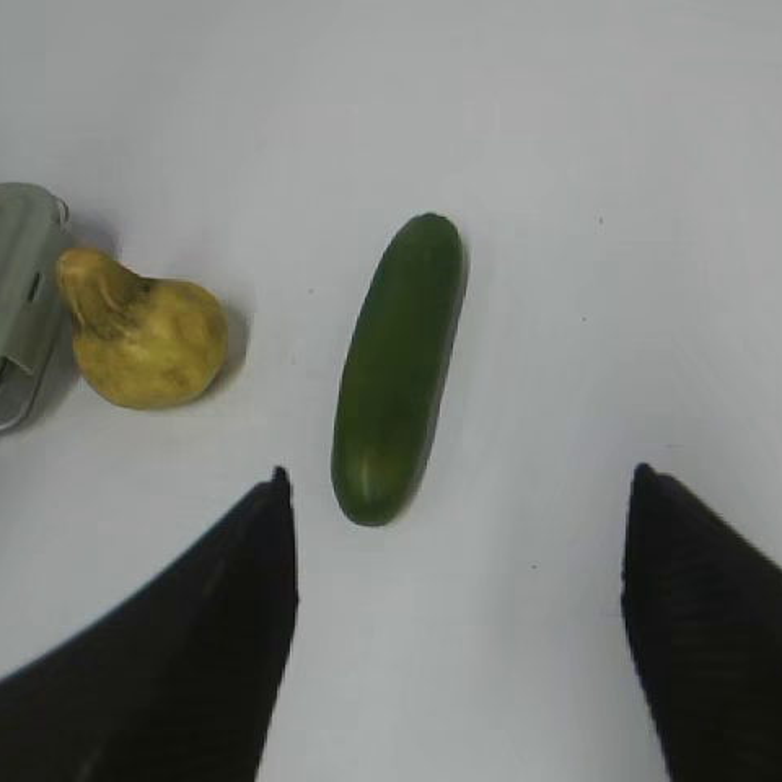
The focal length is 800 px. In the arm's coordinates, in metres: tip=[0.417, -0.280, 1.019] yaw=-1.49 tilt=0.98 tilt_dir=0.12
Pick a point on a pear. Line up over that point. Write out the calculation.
Pear: at (149, 346)
Where the gripper would land: (491, 739)
Offset right in the picture ≈ -0.159 m
Offset up in the picture ≈ 0.171 m
Picture right, in the arm's axes = (cos(yaw), sin(yaw)) = (cos(-1.49), sin(-1.49)) = (0.081, -0.997)
Picture up, in the arm's axes = (-sin(yaw), cos(yaw)) = (0.997, 0.081)
Move = offset right × picture right + offset up × picture up = -0.159 × (0.081, -0.997) + 0.171 × (0.997, 0.081) = (0.158, 0.172) m
New position = tip + move = (0.417, -0.280) + (0.158, 0.172) = (0.575, -0.108) m
Distance to move = √(0.158² + 0.172²) = 0.234 m
Lined up already (within 0.02 m)? 0.234 ≥ 0.02, so no
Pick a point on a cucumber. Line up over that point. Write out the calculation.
Cucumber: at (395, 367)
Where the gripper would land: (491, 739)
Offset right in the picture ≈ -0.039 m
Offset up in the picture ≈ 0.159 m
Picture right, in the arm's axes = (cos(yaw), sin(yaw)) = (cos(-1.49), sin(-1.49)) = (0.081, -0.997)
Picture up, in the arm's axes = (-sin(yaw), cos(yaw)) = (0.997, 0.081)
Move = offset right × picture right + offset up × picture up = -0.039 × (0.081, -0.997) + 0.159 × (0.997, 0.081) = (0.155, 0.052) m
New position = tip + move = (0.417, -0.280) + (0.155, 0.052) = (0.572, -0.228) m
Distance to move = √(0.155² + 0.052²) = 0.163 m
Lined up already (within 0.02 m)? 0.163 ≥ 0.02, so no
